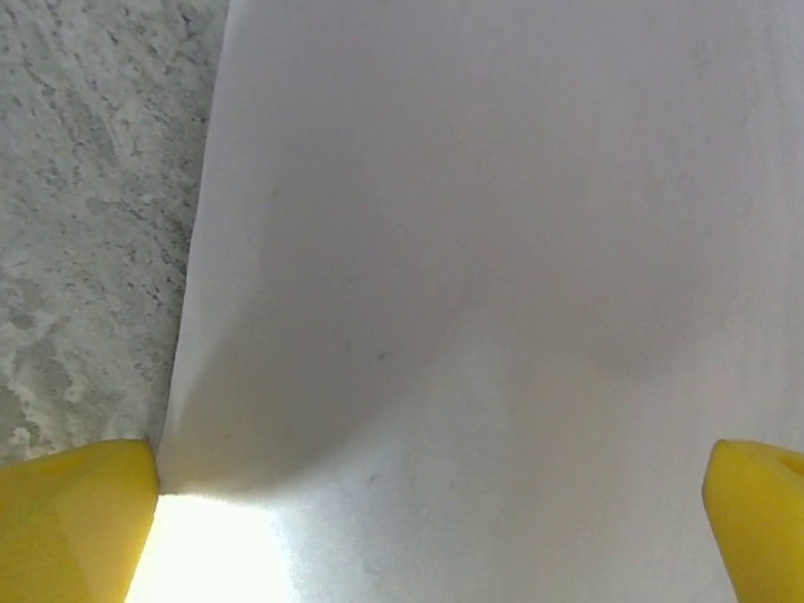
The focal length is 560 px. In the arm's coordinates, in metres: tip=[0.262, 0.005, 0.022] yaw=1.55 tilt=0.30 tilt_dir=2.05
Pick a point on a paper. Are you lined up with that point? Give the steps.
Paper: at (533, 233)
Where the gripper would land: (411, 430)
Gap right in the image ≈ 0.021 m
Gap up in the image ≈ 0.036 m
Image right, in the arm's axes = (cos(yaw), sin(yaw)) = (cos(1.55), sin(1.55)) = (0.021, 1.000)
Image up, in the arm's axes = (-sin(yaw), cos(yaw)) = (-1.000, 0.021)
Move = gap right × image right + gap up × image up = 0.021 × (0.021, 1.000) + 0.036 × (-1.000, 0.021) = (-0.036, 0.022) m
New position = tip + move = (0.262, 0.005) + (-0.036, 0.022) = (0.226, 0.027) m
Distance to move = √((-0.036)² + 0.022²) = 0.042 m
Lined up (within 0.02 m)? 0.042 ≥ 0.02, so no
